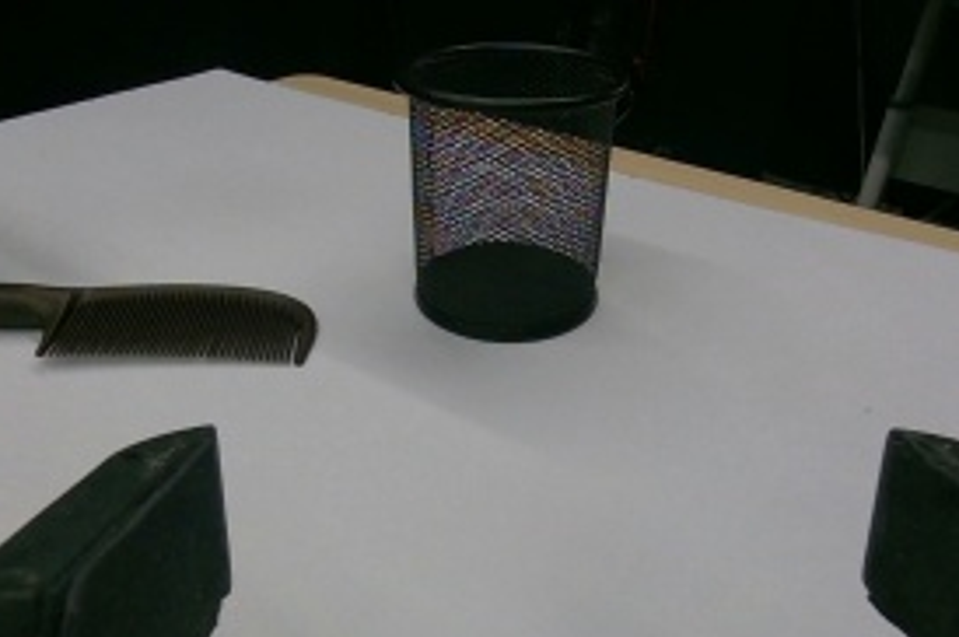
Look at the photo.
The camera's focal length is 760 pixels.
Q: How wide is the cup, so I know how far to open the claw? Use cm. Just the number.
A: 7.4
